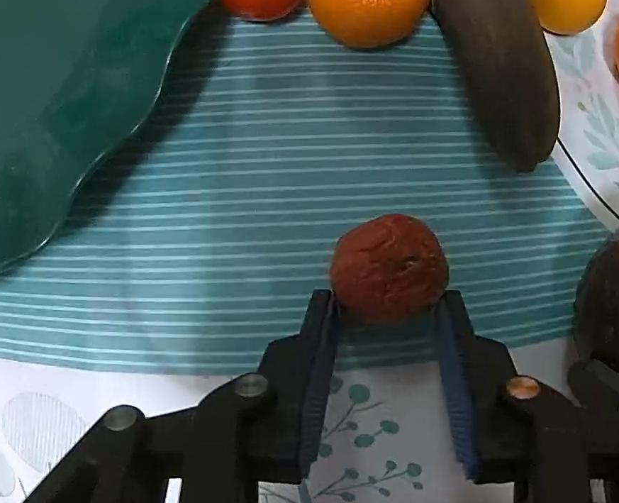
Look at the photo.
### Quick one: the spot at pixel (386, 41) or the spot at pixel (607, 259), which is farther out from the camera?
The spot at pixel (386, 41)

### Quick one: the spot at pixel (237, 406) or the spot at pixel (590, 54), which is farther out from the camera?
The spot at pixel (590, 54)

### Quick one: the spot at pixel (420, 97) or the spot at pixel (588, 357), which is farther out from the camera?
The spot at pixel (420, 97)

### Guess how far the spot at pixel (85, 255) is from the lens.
132 mm

